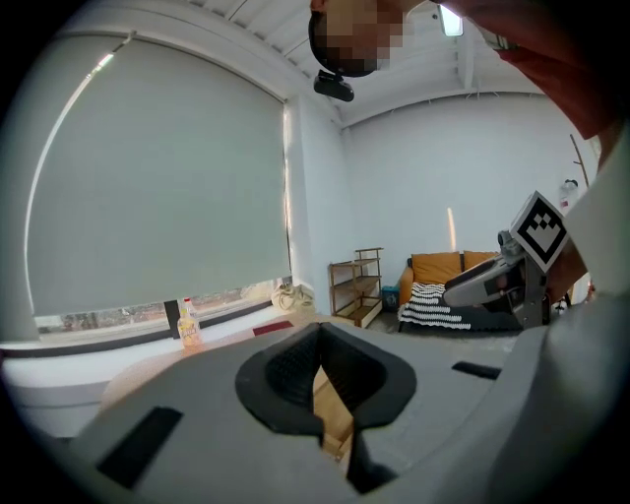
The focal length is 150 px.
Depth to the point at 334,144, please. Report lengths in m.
1.575 metres.
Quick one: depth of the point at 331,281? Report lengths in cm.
138.3 centimetres.
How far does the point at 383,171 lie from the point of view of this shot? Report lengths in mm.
1767 millimetres.
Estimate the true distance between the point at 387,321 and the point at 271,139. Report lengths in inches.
81.7 inches.
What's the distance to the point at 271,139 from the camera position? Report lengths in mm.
1061 millimetres.
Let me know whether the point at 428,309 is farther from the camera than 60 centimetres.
Yes.
